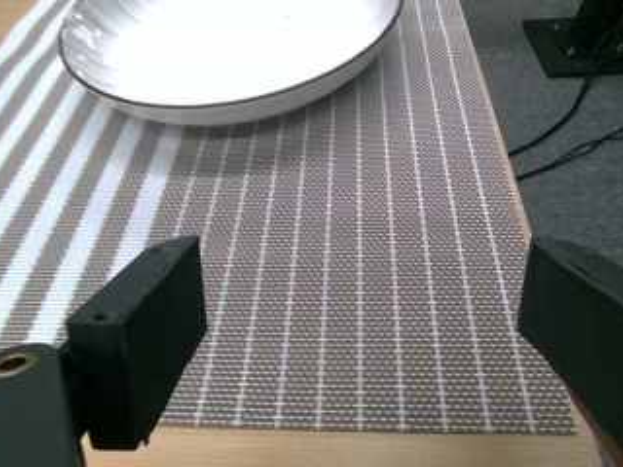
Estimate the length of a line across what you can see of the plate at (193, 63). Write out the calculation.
True size ≈ 14.7 cm
Edges: (65, 63), (368, 63)
Apparent size = 368 - 65 = 303 px
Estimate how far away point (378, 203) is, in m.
0.180
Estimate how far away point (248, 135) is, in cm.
21.1
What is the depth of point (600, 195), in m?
0.990
